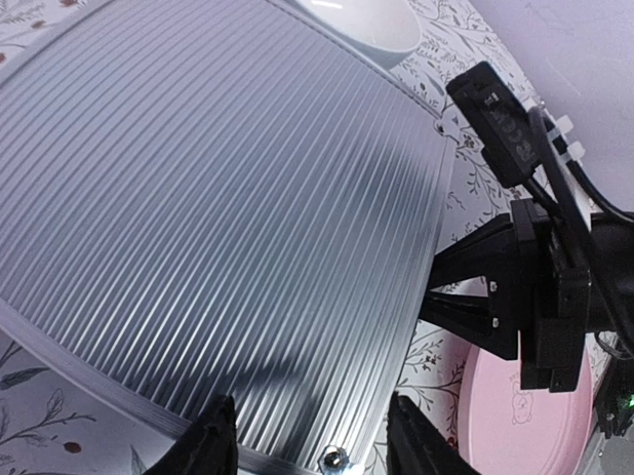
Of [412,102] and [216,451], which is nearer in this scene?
[216,451]

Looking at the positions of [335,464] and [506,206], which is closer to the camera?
[335,464]

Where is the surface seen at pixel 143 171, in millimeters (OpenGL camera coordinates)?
(-58, 22, -106)

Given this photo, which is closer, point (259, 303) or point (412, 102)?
point (259, 303)

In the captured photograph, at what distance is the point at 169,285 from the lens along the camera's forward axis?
0.099m

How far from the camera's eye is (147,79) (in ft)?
0.382

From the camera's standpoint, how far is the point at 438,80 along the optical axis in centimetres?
32.1

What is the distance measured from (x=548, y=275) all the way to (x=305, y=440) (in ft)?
0.392

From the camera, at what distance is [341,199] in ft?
0.457

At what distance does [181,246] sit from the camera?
0.343ft

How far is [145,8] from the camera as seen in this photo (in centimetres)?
12.7

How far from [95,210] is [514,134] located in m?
0.156

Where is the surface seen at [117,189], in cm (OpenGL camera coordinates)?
(-6.4, 1.6, -10.0)

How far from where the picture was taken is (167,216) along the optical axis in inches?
4.15

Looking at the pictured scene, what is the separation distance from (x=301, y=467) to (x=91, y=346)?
0.075 metres

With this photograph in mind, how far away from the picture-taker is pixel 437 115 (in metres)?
0.191

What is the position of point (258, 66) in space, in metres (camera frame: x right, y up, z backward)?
(-0.026, 0.077, -0.143)

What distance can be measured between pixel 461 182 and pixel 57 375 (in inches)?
12.09

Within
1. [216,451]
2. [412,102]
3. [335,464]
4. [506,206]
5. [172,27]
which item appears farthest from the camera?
[506,206]

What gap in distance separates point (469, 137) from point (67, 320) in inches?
13.27

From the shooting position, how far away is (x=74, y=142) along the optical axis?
0.317 ft

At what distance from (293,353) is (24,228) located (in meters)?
0.096

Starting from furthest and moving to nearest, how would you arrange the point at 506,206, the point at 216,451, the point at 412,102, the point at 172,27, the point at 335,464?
the point at 506,206 > the point at 412,102 > the point at 172,27 > the point at 335,464 > the point at 216,451
